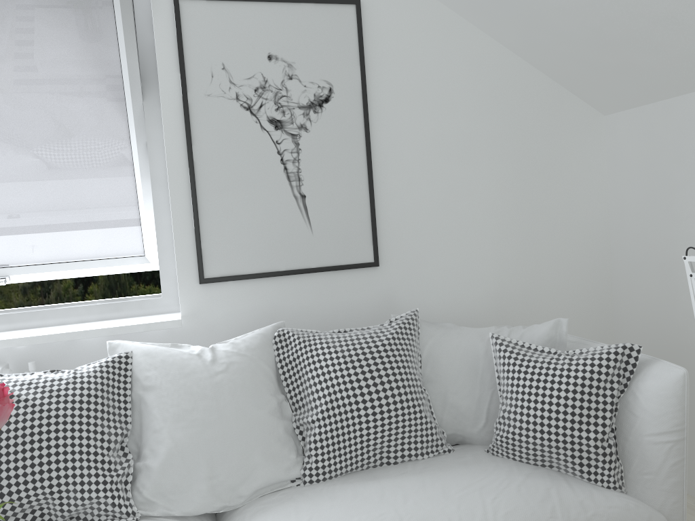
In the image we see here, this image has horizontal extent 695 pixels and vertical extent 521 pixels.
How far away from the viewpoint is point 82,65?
2226 mm

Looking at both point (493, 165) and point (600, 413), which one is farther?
point (493, 165)

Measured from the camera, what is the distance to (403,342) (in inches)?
79.9

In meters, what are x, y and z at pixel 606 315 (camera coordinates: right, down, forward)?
(1.21, 0.26, 2.81)

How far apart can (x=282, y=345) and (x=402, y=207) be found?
0.84 meters

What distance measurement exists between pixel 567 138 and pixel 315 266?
129 cm

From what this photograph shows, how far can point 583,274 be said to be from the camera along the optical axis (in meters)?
2.77

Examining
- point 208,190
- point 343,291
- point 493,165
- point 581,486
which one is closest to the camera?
point 581,486

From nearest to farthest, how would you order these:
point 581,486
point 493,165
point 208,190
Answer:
point 581,486 < point 208,190 < point 493,165

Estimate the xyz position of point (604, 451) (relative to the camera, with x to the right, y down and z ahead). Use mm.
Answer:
(728, 541, 1706)

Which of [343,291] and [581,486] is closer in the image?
[581,486]

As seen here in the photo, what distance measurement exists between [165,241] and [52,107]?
0.65 m

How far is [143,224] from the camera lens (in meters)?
2.62

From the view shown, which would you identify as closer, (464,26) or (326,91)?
(326,91)

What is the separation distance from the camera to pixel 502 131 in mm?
2619

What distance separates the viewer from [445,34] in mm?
2523

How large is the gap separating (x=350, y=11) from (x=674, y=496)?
201 centimetres

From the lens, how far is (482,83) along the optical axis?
2.58 metres

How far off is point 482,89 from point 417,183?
50 cm

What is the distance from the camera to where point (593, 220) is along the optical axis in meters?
2.77

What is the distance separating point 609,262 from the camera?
2.81 metres

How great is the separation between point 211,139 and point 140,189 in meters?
0.47

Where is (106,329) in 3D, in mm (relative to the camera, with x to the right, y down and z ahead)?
(-855, 244, 2133)
